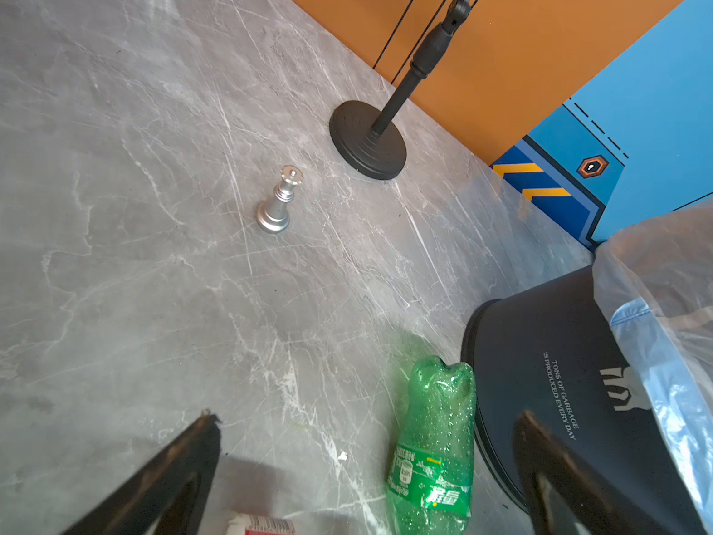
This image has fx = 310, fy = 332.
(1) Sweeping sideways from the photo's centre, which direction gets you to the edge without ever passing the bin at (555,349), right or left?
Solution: left
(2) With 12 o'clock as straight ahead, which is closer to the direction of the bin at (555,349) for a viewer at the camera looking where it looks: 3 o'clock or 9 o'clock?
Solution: 3 o'clock
